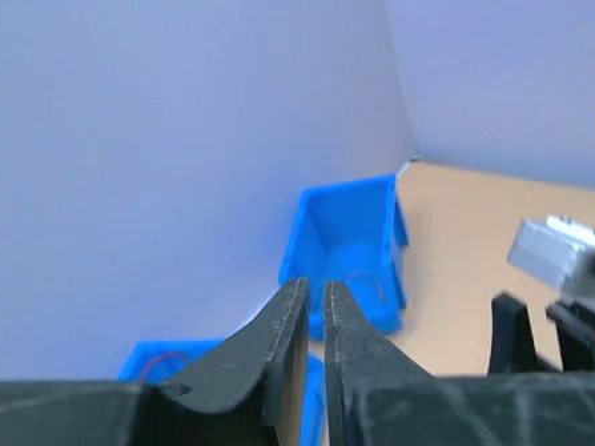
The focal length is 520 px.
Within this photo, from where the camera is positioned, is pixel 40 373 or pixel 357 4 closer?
pixel 40 373

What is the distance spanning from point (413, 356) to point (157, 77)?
0.611m

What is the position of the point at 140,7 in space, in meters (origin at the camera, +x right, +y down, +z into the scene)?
(-0.176, -0.244, 0.603)

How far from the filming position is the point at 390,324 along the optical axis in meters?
0.668

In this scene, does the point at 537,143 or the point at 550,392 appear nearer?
the point at 550,392

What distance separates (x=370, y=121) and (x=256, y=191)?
0.898ft

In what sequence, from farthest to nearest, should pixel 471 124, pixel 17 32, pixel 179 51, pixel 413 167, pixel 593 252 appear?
pixel 413 167, pixel 471 124, pixel 179 51, pixel 17 32, pixel 593 252

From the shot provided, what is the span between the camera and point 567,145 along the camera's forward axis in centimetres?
79.0

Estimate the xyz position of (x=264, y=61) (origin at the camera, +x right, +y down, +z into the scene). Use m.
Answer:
(-0.045, -0.226, 0.739)

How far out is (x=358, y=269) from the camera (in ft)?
2.677

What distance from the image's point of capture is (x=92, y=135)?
0.598m

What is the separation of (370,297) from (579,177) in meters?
0.395

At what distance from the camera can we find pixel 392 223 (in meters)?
0.709

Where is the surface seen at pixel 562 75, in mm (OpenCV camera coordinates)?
(386, -216, 732)

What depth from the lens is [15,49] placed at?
1.734ft

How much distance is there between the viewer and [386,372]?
81 mm

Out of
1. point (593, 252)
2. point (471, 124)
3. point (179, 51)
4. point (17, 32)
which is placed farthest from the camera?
point (471, 124)

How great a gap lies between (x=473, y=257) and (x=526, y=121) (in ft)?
0.817

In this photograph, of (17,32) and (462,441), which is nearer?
(462,441)

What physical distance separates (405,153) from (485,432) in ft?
3.358

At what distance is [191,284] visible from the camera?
0.736 m

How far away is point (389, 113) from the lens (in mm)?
957

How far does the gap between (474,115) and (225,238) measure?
47.7 centimetres
